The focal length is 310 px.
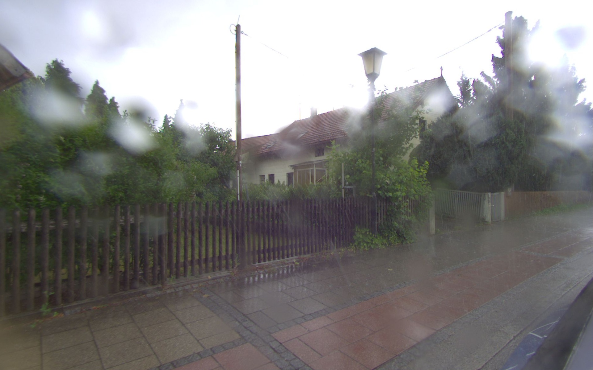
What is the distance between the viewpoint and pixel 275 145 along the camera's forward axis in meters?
23.5

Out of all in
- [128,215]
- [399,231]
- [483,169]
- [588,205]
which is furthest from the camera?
[588,205]

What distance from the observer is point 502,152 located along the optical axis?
1130 cm

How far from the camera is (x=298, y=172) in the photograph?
1936 centimetres

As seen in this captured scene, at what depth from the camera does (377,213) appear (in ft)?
22.6

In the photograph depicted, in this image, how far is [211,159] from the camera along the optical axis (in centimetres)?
1119

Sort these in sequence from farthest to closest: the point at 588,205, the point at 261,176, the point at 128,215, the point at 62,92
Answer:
the point at 261,176 > the point at 588,205 > the point at 128,215 > the point at 62,92

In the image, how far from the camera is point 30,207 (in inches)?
123

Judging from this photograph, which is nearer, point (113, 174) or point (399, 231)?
point (113, 174)

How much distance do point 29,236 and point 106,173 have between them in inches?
36.5

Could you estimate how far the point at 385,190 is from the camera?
7014mm

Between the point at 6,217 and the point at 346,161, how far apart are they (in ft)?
19.6

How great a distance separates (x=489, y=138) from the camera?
36.6 feet

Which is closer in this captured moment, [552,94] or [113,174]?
[113,174]

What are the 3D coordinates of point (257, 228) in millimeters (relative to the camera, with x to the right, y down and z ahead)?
(-958, 1242, 8360)

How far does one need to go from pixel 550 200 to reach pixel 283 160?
1563 cm

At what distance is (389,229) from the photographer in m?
6.91

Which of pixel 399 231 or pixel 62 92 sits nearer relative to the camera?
pixel 62 92

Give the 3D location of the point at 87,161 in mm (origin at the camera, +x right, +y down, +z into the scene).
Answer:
(-2465, -236, 3687)

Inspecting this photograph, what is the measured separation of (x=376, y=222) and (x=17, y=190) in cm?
608

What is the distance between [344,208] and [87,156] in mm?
4468

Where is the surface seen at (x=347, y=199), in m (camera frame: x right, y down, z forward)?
(1.14, 0.36, 6.37)

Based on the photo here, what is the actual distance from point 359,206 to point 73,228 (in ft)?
16.4
